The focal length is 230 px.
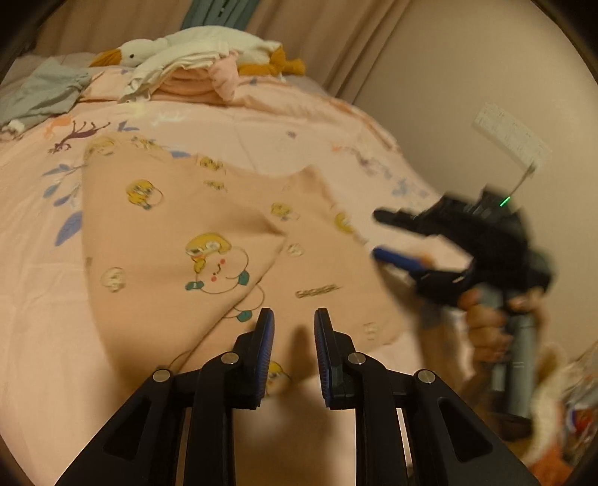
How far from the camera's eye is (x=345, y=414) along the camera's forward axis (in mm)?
120

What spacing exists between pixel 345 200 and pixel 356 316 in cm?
20.6

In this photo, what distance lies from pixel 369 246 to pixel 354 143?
1.532 ft

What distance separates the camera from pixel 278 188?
23.7cm

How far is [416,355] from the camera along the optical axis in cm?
17.6

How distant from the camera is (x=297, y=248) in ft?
0.607

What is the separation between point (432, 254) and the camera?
1.062 ft

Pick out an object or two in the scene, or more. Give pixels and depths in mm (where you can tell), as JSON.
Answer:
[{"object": "white socket plate", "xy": [512, 138]}, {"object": "small peach garment", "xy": [179, 224], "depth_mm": 144}, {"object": "grey-green garment", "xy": [49, 89]}, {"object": "white plush goose", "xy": [194, 40]}, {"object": "pink bed sheet", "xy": [37, 299]}]

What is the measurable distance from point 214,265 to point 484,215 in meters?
0.192

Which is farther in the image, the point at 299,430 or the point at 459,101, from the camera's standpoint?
the point at 459,101

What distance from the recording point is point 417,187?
0.587 meters

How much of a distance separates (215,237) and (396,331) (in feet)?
0.526

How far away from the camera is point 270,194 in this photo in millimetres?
226

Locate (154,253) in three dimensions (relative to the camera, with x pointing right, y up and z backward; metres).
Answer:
(-0.087, 0.002, -0.121)

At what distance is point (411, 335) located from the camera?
190 mm

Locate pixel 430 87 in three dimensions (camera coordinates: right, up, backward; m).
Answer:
(0.771, 0.976, -0.893)

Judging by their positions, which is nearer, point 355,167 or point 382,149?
point 355,167

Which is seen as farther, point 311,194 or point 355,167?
point 355,167
